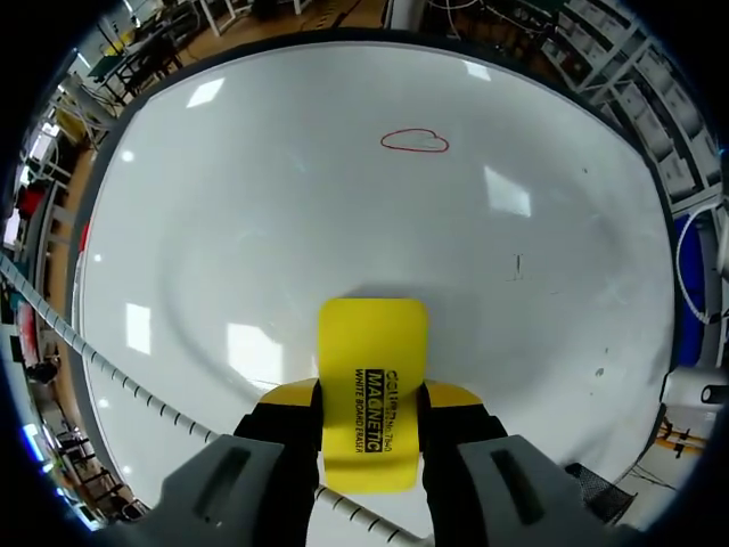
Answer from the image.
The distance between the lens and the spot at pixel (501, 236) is 13.7 centimetres.
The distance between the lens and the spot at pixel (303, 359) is 12.6 centimetres.
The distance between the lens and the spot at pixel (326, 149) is 14.2 centimetres.
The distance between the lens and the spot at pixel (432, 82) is 15.4 centimetres.
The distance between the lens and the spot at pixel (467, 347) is 12.9 centimetres.
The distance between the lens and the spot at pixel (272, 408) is 7.3 centimetres.
